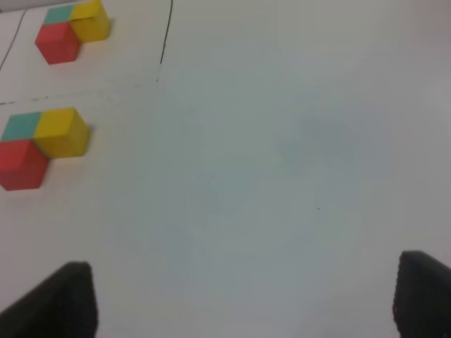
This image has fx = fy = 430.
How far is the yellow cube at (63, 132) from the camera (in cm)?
42.2
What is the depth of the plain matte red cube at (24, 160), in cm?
42.1
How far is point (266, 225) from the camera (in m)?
0.369
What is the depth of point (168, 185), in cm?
41.0
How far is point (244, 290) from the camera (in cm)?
33.8
